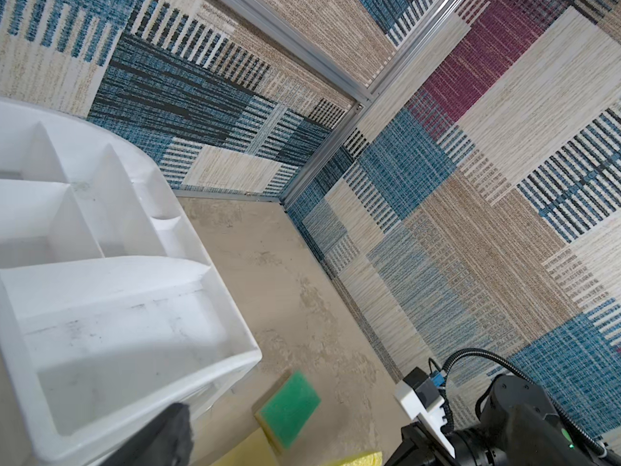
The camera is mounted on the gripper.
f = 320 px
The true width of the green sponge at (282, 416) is 7 centimetres.
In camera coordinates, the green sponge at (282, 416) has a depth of 52 centimetres.
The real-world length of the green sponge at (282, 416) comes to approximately 11 centimetres.
